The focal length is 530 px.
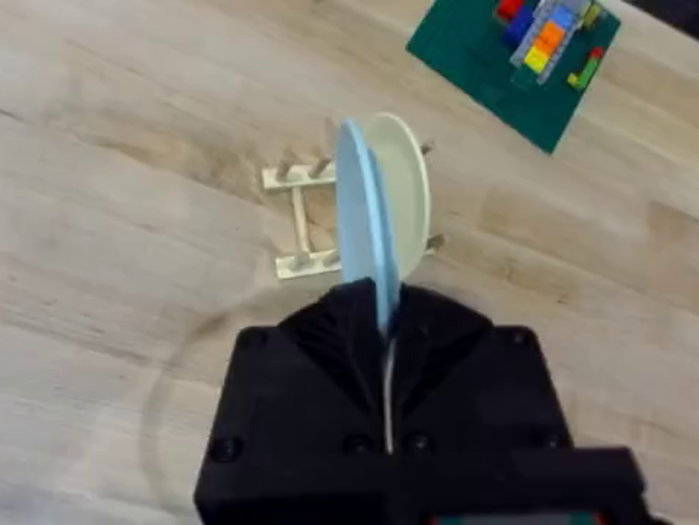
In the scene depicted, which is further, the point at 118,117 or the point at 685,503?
the point at 685,503

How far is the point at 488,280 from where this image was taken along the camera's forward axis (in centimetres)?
44.7

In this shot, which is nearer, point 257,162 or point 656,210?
point 257,162

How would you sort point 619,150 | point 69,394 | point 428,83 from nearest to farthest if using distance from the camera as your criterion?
point 69,394 < point 428,83 < point 619,150

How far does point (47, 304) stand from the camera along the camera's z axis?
378mm

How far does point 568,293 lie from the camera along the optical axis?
463 mm

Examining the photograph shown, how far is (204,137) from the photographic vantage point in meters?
0.409

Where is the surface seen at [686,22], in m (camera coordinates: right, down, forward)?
(1.052, -0.750, 1.588)

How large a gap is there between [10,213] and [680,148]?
0.576m

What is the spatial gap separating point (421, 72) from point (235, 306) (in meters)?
0.249

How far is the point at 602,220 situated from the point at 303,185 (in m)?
0.276

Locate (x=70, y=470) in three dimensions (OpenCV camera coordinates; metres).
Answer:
(-0.187, 0.140, 0.372)

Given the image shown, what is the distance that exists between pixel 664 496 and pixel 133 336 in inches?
18.53

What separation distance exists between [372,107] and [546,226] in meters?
0.186

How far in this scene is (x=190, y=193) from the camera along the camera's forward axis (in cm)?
40.4

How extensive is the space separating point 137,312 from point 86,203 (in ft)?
0.280

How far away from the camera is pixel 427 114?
449mm

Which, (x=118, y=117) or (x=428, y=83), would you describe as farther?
(x=428, y=83)

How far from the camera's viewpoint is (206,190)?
406 mm

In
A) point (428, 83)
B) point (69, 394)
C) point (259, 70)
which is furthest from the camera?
point (428, 83)

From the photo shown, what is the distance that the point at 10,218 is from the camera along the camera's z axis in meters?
0.378

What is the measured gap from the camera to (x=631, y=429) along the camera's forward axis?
46.4cm

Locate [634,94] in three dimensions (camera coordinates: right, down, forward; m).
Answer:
(0.275, -0.163, 0.496)
